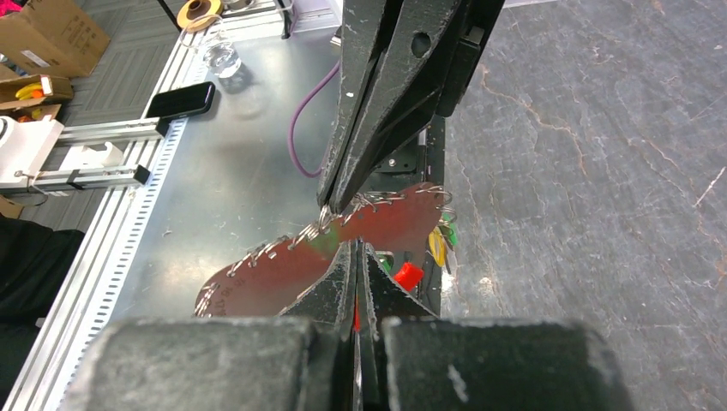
**Question:** The spot at column 93, row 92 is how far from the camera, in m?
**Answer:** 2.338

**Question:** What's the camera depth reading for the spot at column 642, row 295, in m?
**Answer:** 0.404

**Question:** Estimate depth: the spot at column 188, row 68. Answer in m.
**Answer:** 0.805

**Question:** Now find how far the spot at column 617, row 187 is from the spot at column 140, row 373. Answer in m.
**Answer:** 0.552

**Question:** What is the Euclidean distance between the spot at column 85, row 209 and the spot at column 511, row 222, in m?
**Answer:** 2.129

**Question:** Say how far the spot at column 188, row 68 is from the spot at column 93, row 92. Answer in m.
**Answer:** 2.075

**Question:** Give the depth of the spot at column 511, row 222 relative to the camera. Answer in m.
**Answer:** 0.477

**Question:** Which has the larger depth value, the spot at column 617, row 187 or the spot at column 140, row 373?
**Answer:** spot at column 617, row 187

